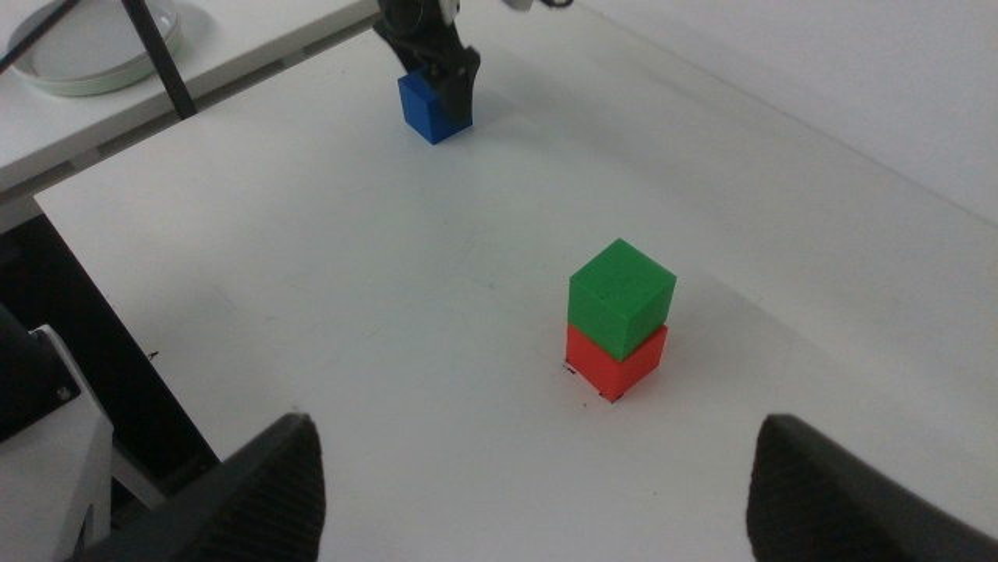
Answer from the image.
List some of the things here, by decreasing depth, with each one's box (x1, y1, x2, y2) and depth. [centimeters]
- plate: [8, 0, 181, 97]; 78.5 cm
- red cube: [566, 325, 667, 403]; 49.6 cm
- green cube: [568, 239, 677, 361]; 44.2 cm

